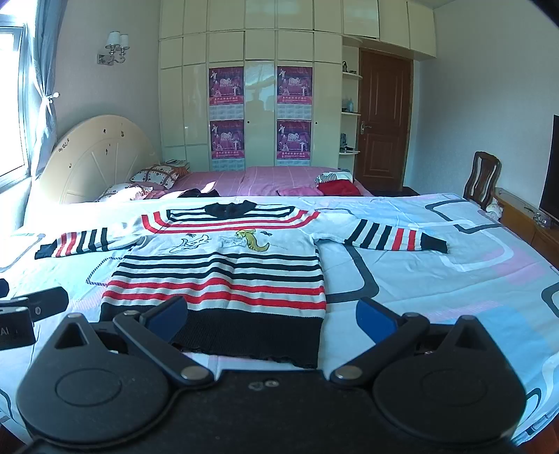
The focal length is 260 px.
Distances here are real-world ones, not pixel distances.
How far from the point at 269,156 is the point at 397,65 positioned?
7.523ft

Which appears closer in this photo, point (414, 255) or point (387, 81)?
point (414, 255)

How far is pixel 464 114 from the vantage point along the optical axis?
2.083 metres

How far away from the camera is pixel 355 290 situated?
0.451m

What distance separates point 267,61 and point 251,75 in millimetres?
240

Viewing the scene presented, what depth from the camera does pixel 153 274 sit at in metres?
0.478

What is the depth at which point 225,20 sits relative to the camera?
2076 millimetres

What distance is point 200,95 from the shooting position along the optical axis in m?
2.503

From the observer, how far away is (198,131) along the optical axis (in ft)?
8.876

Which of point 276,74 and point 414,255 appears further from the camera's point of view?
point 276,74

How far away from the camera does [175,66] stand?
7.569 ft

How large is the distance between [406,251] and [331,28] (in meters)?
2.888

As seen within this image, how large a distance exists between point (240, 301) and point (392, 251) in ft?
1.211

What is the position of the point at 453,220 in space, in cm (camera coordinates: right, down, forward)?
(57.7, -5.7, 70.0)

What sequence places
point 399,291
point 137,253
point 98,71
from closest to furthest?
point 399,291
point 137,253
point 98,71

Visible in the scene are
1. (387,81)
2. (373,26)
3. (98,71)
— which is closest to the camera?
(98,71)

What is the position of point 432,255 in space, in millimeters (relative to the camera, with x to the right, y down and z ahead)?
(374, 43, 542)

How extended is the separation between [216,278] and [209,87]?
107.21 inches

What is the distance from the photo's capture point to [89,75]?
48.75 inches

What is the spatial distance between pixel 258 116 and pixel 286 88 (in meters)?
0.451

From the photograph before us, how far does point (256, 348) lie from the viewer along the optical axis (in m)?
0.330

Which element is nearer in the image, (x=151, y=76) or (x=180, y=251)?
(x=180, y=251)

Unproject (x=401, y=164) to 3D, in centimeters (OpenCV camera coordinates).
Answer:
(188.9, -108.9, 345.7)
